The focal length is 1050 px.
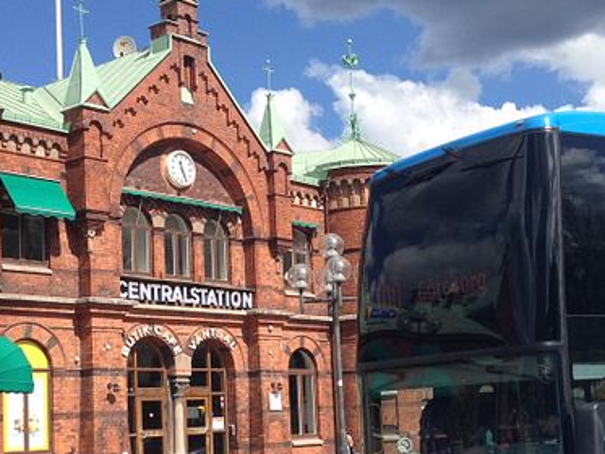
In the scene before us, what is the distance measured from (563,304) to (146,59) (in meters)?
22.2

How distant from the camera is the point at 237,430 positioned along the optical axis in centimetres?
2854

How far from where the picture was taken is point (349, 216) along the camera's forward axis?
3269 cm

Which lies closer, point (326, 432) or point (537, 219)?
point (537, 219)

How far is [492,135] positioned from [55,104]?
20412 millimetres

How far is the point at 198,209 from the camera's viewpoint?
2855 centimetres

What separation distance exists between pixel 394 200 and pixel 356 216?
2255 cm

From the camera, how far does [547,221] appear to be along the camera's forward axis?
8509 mm

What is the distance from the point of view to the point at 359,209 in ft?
107

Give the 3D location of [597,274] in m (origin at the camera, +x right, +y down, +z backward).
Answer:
(2.45, 0.40, -8.66)

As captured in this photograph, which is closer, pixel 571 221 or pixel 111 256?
pixel 571 221

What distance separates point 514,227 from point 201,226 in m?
20.5

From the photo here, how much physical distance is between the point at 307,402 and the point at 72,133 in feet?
36.4

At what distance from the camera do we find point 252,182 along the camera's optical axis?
29.8 m

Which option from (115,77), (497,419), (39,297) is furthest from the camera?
(115,77)

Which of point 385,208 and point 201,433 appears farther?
point 201,433

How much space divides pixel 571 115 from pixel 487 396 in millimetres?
2519

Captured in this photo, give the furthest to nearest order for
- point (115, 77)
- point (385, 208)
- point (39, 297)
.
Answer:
point (115, 77), point (39, 297), point (385, 208)

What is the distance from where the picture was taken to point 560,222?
857 cm

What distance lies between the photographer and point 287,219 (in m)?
30.5

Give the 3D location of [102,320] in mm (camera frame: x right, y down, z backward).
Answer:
(-4781, 2236, -25079)

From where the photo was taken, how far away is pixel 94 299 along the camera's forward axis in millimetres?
24821

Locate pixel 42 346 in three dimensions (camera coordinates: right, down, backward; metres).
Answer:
(-6.04, 2.78, -24.35)
